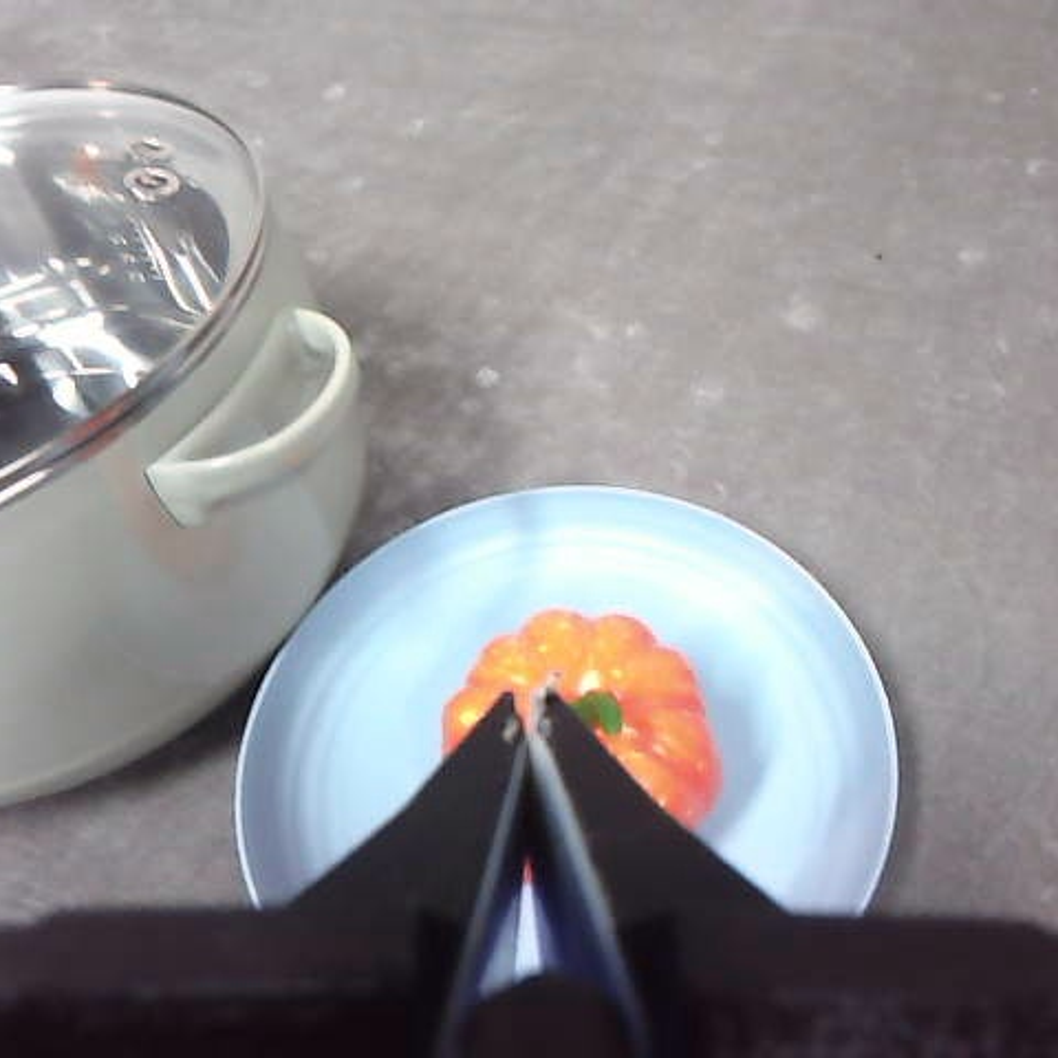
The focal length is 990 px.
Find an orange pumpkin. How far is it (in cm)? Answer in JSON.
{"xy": [666, 748], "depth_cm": 26.6}
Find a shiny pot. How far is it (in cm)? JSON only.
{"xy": [87, 439], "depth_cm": 25.2}
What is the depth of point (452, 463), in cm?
41.8
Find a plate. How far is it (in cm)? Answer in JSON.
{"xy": [342, 739], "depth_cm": 33.7}
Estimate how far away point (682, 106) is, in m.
0.578
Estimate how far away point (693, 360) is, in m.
0.440
